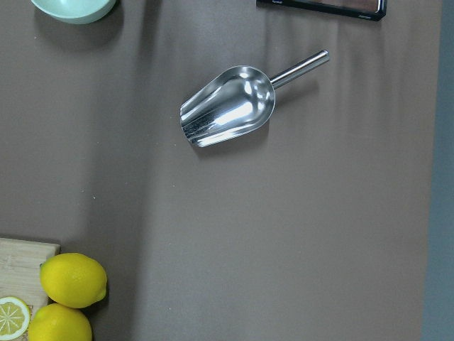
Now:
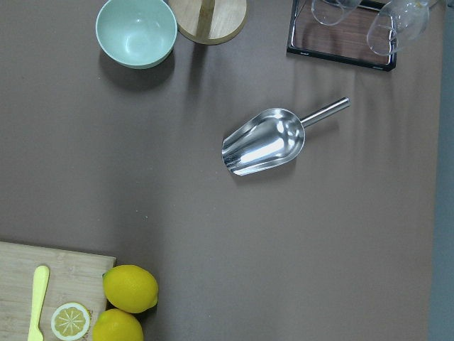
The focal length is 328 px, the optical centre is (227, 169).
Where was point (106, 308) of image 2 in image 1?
[48, 303]
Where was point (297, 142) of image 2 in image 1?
[268, 106]
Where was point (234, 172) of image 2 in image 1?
[195, 143]
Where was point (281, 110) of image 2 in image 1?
[247, 68]
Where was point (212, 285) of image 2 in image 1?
[172, 273]
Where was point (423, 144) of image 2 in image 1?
[418, 106]
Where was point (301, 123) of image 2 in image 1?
[271, 83]
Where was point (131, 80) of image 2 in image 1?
[73, 39]
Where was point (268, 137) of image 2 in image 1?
[234, 100]
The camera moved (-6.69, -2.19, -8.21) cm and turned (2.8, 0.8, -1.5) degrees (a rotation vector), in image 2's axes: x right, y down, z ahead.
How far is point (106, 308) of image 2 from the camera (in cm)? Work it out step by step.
Same point in image 1: (48, 303)
Lens distortion: small
With the camera's turn undone = (48, 303) rotated by (-2.8, -0.8, 1.5) degrees = (34, 318)
Disparity in x = 34 − 106 = -72 px
Pixels from centre = 34 − 227 = -193 px
Depth = (focal length × move right − pixels from centre × move ahead) ÷ disparity = (328 × (-6.69) − (-193) × (-8.21)) ÷ (-72) = (-2194.32 − 1584.53) ÷ (-72) = -3778.85 ÷ (-72) = 52.5 cm
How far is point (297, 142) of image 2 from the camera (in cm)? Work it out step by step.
Same point in image 1: (268, 106)
Lens distortion: small
With the camera's turn undone = (268, 106) rotated by (-2.8, -0.8, 1.5) degrees = (264, 124)
Disparity in x = 264 − 297 = -33 px
Pixels from centre = 264 − 227 = 37 px
Depth = (focal length × move right − pixels from centre × move ahead) ÷ disparity = (328 × (-6.69) − 37 × (-8.21)) ÷ (-33) = (-2194.32 − (-303.77)) ÷ (-33) = -1890.55 ÷ (-33) = 57.3 cm
